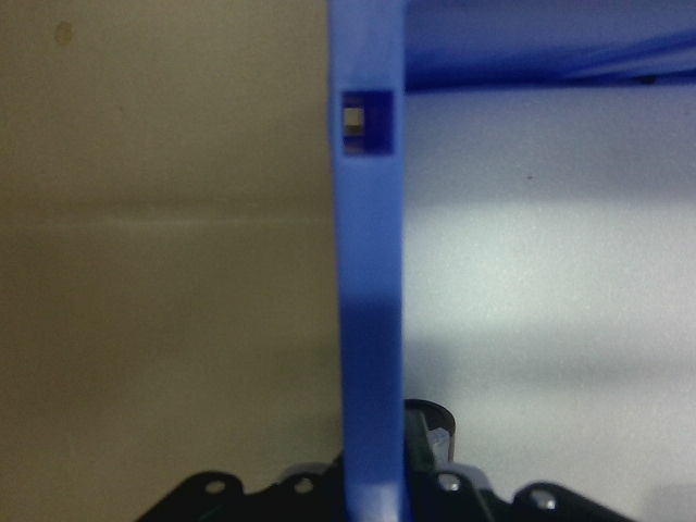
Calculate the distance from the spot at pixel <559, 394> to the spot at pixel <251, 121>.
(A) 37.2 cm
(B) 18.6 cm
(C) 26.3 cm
B
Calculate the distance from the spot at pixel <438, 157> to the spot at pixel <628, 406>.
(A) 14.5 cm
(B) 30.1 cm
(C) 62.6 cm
A
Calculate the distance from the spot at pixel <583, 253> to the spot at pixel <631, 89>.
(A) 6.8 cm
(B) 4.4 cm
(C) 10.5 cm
A
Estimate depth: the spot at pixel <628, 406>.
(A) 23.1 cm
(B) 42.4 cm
A
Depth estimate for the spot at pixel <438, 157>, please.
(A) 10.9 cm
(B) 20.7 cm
B
